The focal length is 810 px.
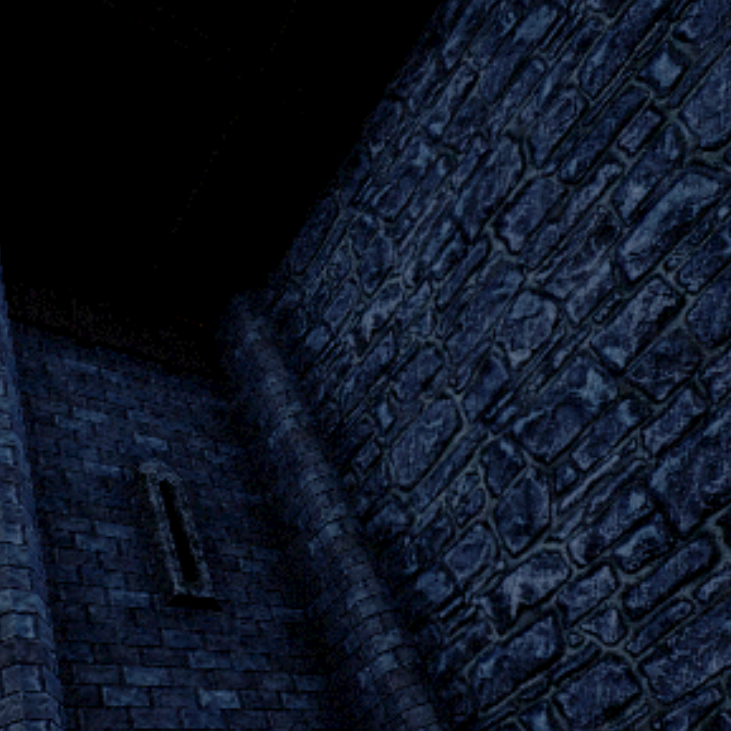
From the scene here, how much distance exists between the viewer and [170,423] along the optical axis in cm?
868

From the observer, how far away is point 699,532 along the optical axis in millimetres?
5405

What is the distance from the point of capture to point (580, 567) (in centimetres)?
595

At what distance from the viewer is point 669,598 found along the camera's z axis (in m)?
5.40

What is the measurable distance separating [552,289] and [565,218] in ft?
1.90

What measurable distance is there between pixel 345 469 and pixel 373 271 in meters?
2.08

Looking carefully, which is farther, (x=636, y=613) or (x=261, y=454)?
(x=261, y=454)

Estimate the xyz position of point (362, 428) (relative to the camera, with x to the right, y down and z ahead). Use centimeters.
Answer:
(-4, 69, 828)

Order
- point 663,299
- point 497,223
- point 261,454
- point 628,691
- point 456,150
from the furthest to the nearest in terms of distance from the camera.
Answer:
point 261,454 → point 456,150 → point 497,223 → point 663,299 → point 628,691

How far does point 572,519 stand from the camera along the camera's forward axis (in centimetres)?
614

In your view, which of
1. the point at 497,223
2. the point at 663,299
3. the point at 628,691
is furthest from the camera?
the point at 497,223

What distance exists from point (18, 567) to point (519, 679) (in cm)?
379

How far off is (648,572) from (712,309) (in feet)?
5.96

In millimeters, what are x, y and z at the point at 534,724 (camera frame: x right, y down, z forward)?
(1282, 2703, 5793)

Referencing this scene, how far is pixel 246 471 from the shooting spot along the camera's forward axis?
8.84 meters

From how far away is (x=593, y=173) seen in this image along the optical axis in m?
7.04

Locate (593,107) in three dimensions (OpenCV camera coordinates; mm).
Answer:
(1770, -1942, 7249)

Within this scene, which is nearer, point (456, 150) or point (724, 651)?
point (724, 651)

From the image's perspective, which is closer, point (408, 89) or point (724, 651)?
point (724, 651)

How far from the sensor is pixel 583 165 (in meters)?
7.14

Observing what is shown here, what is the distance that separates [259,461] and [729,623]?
17.2ft

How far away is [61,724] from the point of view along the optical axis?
440 cm

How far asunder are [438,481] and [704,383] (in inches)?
94.3
